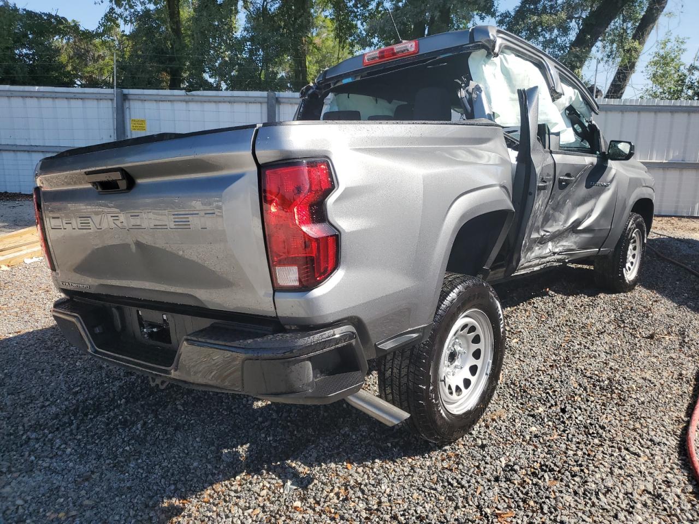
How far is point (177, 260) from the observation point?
2.03 m

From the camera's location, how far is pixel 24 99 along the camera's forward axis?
42.2ft

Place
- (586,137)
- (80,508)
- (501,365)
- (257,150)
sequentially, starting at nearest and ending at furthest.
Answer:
(257,150) → (80,508) → (501,365) → (586,137)

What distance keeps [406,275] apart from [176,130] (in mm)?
11402

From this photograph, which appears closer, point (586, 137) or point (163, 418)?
point (163, 418)

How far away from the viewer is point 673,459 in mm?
2414

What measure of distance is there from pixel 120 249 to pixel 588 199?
3.38m

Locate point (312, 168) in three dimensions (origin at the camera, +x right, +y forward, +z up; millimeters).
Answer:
(-130, 1769, 324)

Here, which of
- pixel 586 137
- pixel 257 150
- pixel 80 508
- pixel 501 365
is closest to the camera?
pixel 257 150

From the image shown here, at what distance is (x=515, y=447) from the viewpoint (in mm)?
2502

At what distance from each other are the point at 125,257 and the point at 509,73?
8.37 feet

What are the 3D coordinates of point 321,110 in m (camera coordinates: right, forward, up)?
(-0.22, 4.12, 1.23)

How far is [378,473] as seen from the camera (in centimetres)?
233

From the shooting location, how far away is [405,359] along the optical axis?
226 cm

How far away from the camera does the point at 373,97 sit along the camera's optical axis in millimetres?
3965

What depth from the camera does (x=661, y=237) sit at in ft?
25.5

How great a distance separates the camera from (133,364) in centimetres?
225

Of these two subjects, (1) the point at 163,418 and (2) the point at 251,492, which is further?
(1) the point at 163,418

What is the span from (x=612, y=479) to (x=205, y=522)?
5.79 feet

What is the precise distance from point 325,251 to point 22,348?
3190 millimetres

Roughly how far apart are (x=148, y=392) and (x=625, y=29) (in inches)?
697

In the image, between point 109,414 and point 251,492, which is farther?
point 109,414

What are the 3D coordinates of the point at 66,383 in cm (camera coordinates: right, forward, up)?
(-182, 327, -78)
